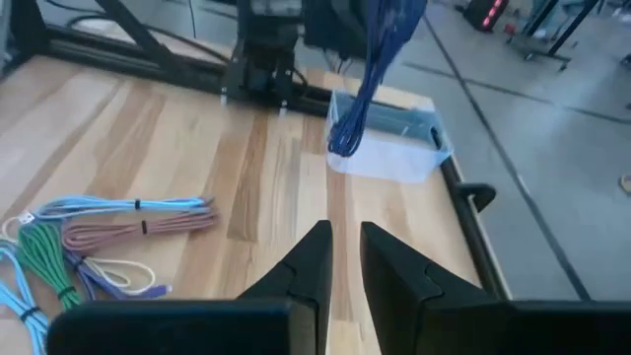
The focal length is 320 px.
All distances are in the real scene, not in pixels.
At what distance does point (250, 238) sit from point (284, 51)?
322 millimetres

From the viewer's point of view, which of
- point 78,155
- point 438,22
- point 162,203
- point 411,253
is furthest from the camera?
point 438,22

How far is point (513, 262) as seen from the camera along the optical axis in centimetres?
170.7

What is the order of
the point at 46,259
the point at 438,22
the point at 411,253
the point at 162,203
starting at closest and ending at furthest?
the point at 411,253 < the point at 46,259 < the point at 162,203 < the point at 438,22

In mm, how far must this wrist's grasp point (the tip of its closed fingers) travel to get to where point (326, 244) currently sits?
25

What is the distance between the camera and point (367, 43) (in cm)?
25.9

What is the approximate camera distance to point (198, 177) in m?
0.45

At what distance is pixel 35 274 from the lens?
1.028 ft

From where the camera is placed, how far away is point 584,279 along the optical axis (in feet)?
5.77

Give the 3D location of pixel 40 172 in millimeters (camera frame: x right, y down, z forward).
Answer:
(-335, -9, 388)

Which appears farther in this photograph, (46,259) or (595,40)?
(595,40)

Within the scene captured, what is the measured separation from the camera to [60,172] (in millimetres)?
395

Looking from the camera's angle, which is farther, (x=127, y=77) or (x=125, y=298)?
(x=127, y=77)

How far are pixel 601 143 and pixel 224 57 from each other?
3.67m

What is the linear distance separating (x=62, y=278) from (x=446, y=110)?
277.0 cm

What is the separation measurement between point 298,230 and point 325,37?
0.24 m

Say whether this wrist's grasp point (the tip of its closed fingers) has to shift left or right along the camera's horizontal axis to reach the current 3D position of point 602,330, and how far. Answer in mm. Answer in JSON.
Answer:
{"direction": "right", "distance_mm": 22}

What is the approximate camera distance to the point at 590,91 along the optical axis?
3.83 metres

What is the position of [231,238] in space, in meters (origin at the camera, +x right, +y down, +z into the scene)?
(-0.104, 0.073, 0.398)

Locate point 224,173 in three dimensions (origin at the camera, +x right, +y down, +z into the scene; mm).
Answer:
(-131, -9, 462)

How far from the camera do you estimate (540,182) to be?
2.29m

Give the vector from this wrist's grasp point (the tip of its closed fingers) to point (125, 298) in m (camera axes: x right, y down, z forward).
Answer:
(-0.194, 0.096, 0.199)

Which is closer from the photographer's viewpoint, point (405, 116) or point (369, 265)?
point (369, 265)

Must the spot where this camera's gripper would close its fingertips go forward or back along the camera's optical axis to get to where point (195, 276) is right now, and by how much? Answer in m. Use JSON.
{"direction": "forward", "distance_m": 0.246}

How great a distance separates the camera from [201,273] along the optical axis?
0.36 metres

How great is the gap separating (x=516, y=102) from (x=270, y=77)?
3.30 metres

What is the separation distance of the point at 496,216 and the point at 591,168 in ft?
4.60
